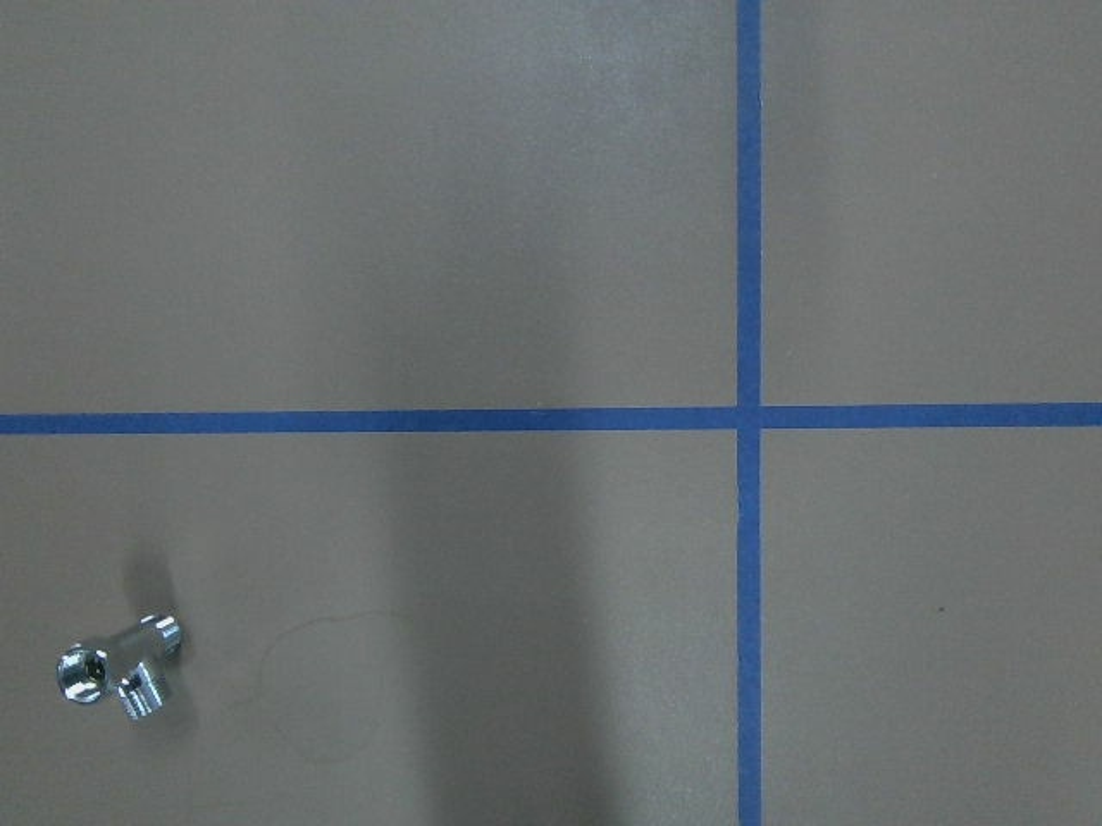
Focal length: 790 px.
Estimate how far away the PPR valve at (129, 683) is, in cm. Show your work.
Physical size ≈ 4.0 cm
Opposite edges: (111, 635), (143, 717)
Size in pixels = √((143 − 111)² + (717 − 635)²) = 88 px
Distance from the camera = focal length × physical size / size in pixels = 790 × 4.0 / 88 = 35.9 cm
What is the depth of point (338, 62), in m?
0.366
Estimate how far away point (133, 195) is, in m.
0.378
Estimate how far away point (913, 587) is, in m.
0.347
